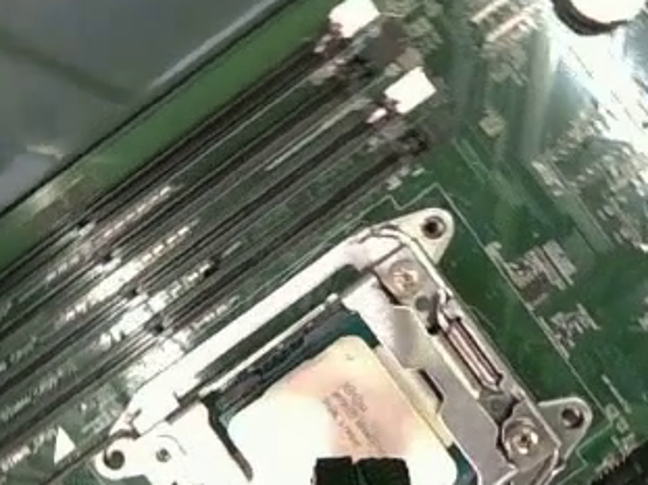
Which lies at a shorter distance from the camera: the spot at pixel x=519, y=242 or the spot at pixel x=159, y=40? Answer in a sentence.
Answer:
Looking at the spot at pixel x=519, y=242 and the spot at pixel x=159, y=40, what sits nearer the lens is the spot at pixel x=159, y=40.
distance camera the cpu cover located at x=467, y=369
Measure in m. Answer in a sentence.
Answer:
The z-distance from the camera to the cpu cover located at x=467, y=369 is 0.194 m.
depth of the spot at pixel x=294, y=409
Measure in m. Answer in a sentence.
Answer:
In this image, the depth of the spot at pixel x=294, y=409 is roughly 0.192 m.
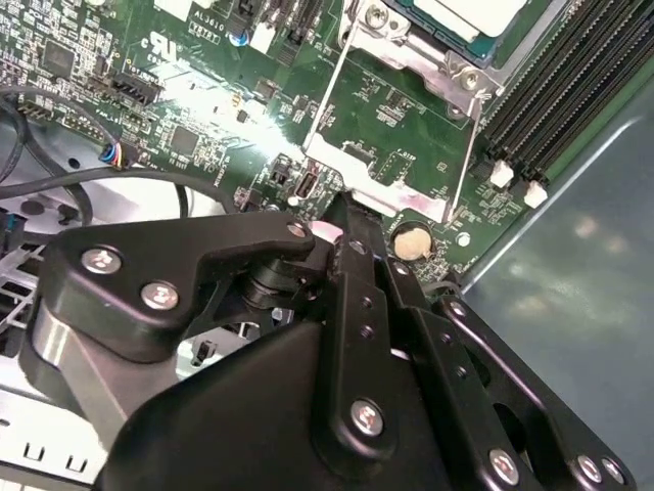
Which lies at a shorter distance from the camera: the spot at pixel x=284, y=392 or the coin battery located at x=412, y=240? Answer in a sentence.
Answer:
Looking at the spot at pixel x=284, y=392 and the coin battery located at x=412, y=240, what sits nearer the lens is the spot at pixel x=284, y=392.
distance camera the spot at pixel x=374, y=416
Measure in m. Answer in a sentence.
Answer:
The z-distance from the camera to the spot at pixel x=374, y=416 is 0.063 m.
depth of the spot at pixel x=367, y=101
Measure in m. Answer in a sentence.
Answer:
In this image, the depth of the spot at pixel x=367, y=101 is roughly 0.177 m.
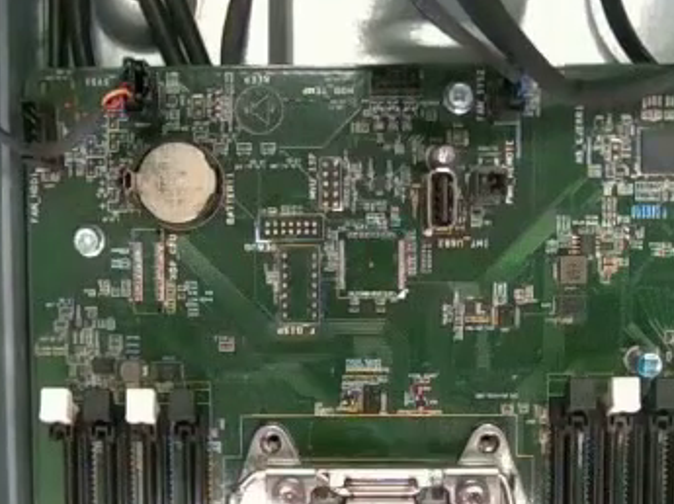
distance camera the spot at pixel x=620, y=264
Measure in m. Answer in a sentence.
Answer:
The z-distance from the camera to the spot at pixel x=620, y=264 is 0.198 m.
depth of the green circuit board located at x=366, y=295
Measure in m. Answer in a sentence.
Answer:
In this image, the depth of the green circuit board located at x=366, y=295 is roughly 0.199 m.
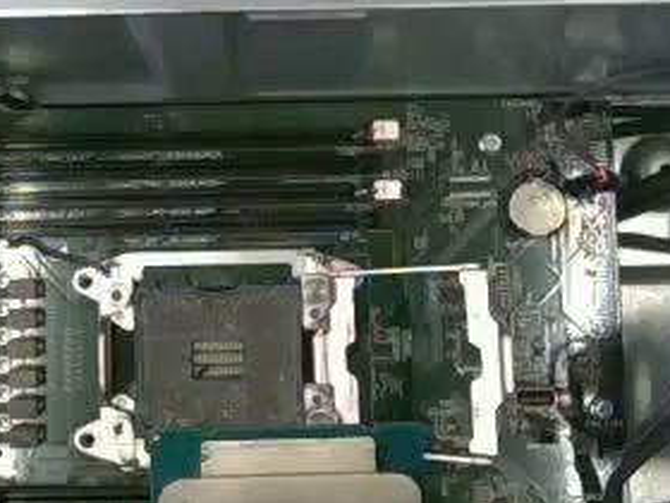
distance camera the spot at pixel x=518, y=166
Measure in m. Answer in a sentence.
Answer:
The z-distance from the camera to the spot at pixel x=518, y=166 is 0.349 m.
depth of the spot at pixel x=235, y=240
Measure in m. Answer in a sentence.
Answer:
In this image, the depth of the spot at pixel x=235, y=240 is roughly 0.338 m.
